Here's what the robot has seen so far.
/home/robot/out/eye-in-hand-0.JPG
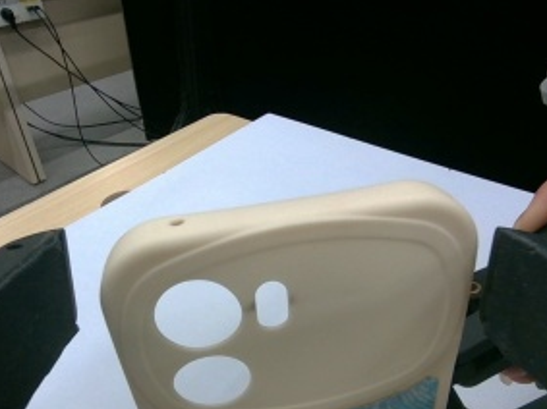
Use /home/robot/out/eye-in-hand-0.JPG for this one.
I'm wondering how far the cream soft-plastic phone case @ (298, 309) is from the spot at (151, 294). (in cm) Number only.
2.8
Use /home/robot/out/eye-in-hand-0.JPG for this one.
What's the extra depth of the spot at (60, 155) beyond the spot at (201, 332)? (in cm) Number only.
149.3
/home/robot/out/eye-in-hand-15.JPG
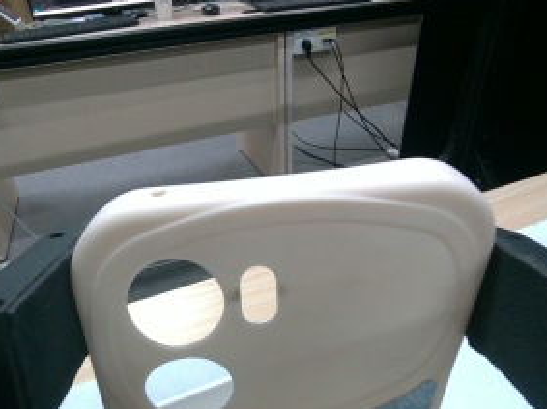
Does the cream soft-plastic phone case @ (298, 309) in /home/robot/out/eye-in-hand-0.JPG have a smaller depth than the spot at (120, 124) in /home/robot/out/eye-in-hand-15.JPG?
Yep
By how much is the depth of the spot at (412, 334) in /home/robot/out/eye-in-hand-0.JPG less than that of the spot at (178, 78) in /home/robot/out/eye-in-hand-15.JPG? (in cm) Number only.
138.2
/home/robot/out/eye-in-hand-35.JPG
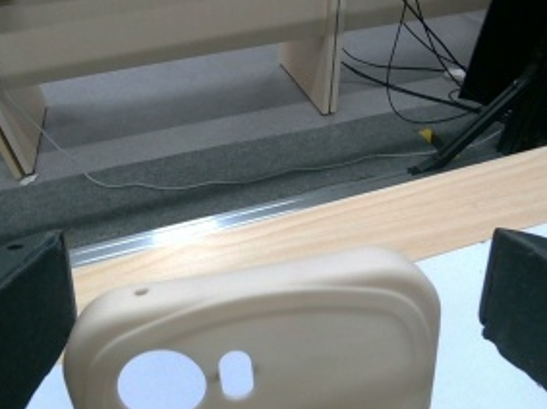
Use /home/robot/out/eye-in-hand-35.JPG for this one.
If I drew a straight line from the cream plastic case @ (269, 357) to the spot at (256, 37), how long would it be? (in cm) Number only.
150.6
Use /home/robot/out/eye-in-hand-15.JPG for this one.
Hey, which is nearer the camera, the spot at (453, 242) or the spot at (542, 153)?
spot at (453, 242)
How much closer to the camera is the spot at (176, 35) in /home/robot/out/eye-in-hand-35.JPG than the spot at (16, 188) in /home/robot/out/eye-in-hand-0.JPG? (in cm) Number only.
23.1
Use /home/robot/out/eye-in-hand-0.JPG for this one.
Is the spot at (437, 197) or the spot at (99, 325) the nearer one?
spot at (437, 197)
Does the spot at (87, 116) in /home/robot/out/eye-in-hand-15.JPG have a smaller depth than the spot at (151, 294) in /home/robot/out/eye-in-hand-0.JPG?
Nope
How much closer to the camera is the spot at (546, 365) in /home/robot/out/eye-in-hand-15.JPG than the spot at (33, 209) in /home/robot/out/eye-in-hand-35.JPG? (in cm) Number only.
129.5
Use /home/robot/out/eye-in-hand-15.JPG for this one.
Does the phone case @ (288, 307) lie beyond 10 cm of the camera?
Nope
